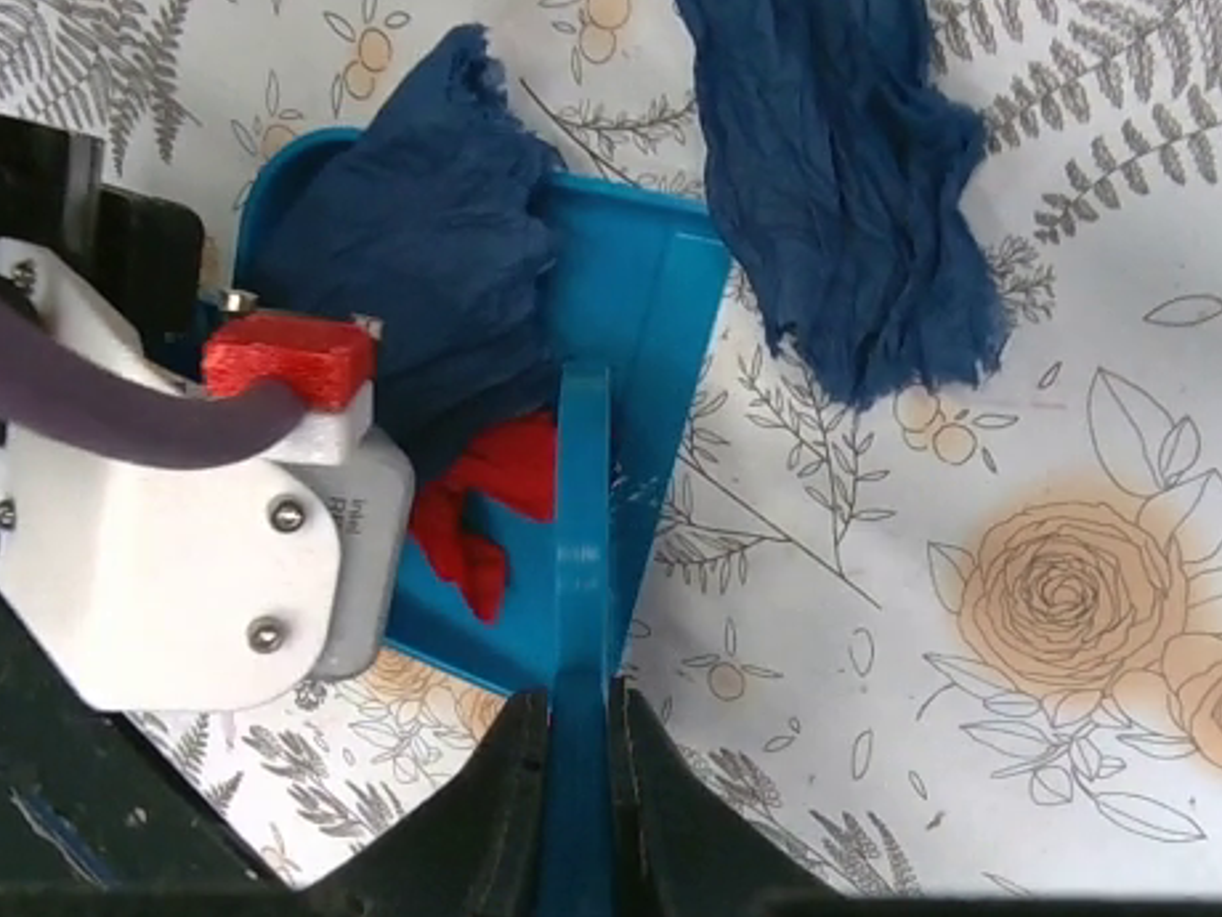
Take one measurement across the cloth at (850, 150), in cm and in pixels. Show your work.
Real span ≈ 5.2 cm
Endpoints: (706, 178), (982, 125)
Span in the image = √((982 - 706)² + (178 - 125)²) = 281 px
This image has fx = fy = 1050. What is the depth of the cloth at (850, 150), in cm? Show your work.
Distance from the camera = focal length · real span / span in the image = 1050 · 5.2 / 281 = 19.4 cm
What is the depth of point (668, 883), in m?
0.08
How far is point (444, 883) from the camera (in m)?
0.08
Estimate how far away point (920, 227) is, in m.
0.19
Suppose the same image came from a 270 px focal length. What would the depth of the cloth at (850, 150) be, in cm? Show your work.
Distance from the camera = focal length · real span / span in the image = 270 · 5.2 / 281 = 5.0 cm
